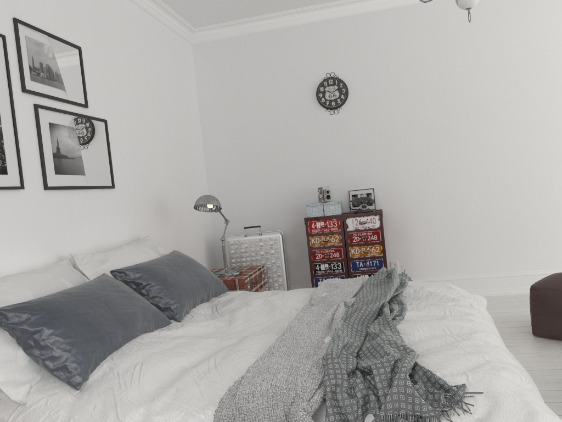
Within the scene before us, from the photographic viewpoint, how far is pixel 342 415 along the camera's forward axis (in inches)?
59.2

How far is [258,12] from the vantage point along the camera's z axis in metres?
4.88

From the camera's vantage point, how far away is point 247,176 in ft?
17.0

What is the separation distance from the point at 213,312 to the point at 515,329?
90.1 inches

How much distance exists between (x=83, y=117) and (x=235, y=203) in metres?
2.28

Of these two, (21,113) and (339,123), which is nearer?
(21,113)

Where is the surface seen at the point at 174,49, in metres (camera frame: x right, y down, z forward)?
(-1.04, -1.59, 4.77)

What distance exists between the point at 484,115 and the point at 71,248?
3.82 m

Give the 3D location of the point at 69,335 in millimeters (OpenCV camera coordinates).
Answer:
(-835, 492, 1926)

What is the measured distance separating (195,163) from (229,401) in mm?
3646

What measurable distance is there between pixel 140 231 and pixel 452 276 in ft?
9.86

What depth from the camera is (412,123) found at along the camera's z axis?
4.80 metres

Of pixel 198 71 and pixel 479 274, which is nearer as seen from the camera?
pixel 479 274

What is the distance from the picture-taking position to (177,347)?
217cm

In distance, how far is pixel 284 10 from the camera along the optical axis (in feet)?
16.1

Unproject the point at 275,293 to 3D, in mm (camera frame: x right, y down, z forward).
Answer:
(-34, 528, 3130)

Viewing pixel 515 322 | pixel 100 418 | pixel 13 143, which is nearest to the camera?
pixel 100 418

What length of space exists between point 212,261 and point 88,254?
2367 mm

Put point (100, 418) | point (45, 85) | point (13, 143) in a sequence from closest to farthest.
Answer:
1. point (100, 418)
2. point (13, 143)
3. point (45, 85)

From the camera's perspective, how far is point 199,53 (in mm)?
5218

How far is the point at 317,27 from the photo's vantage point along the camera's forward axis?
494 cm

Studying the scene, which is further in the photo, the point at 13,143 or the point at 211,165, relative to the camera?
the point at 211,165

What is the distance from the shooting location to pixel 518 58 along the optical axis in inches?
180
